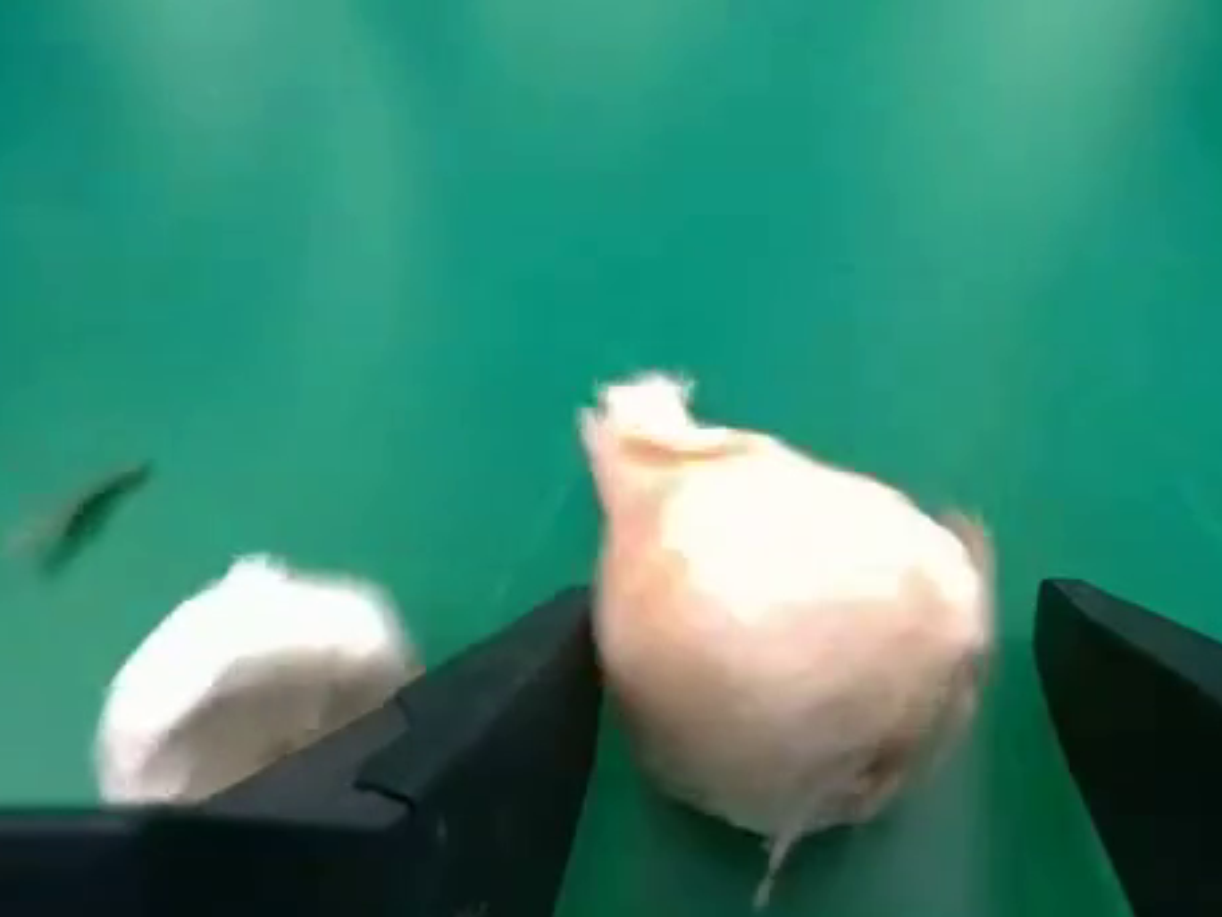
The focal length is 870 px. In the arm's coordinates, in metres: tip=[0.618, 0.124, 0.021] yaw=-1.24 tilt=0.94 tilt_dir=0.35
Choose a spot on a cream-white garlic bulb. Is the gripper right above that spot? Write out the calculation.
Cream-white garlic bulb: at (781, 631)
Where the gripper would land: (810, 633)
Offset right in the image ≈ -0.004 m
Offset up in the image ≈ -0.009 m
Image right, in the arm's axes = (cos(yaw), sin(yaw)) = (cos(-1.24), sin(-1.24)) = (0.325, -0.946)
Image up, in the arm's axes = (-sin(yaw), cos(yaw)) = (0.946, 0.325)
Move = offset right × image right + offset up × image up = -0.004 × (0.325, -0.946) + (-0.009) × (0.946, 0.325) = (-0.010, 0.001) m
Goal = tip + move = (0.618, 0.124) + (-0.010, 0.001) = (0.608, 0.125) m
Length of the move = √((-0.010)² + 0.001²) = 0.010 m
Lined up (within 0.02 m)? 0.010 < 0.02, so yes
